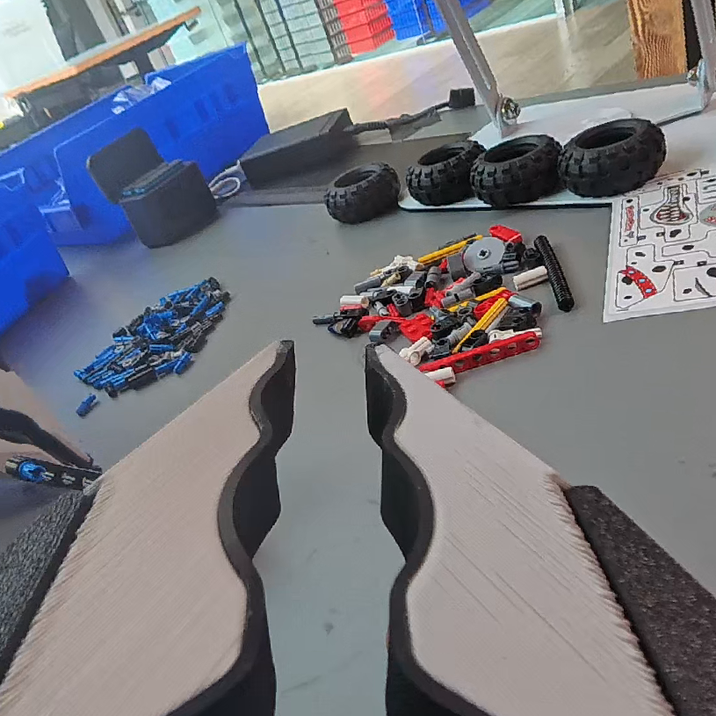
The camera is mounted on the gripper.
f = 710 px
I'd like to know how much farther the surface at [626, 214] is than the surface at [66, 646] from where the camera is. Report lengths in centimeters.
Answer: Around 31.2 centimeters.
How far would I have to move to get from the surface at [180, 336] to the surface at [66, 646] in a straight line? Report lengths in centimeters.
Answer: Around 39.6 centimeters.
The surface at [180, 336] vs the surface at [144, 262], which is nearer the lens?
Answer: The surface at [180, 336].
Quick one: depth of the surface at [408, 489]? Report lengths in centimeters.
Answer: Around 10.1 centimeters.
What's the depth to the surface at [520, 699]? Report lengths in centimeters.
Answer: Around 6.6 centimeters.
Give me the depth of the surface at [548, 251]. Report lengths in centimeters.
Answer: Around 37.2 centimeters.
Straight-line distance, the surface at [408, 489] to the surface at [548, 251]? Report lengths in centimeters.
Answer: Around 29.4 centimeters.
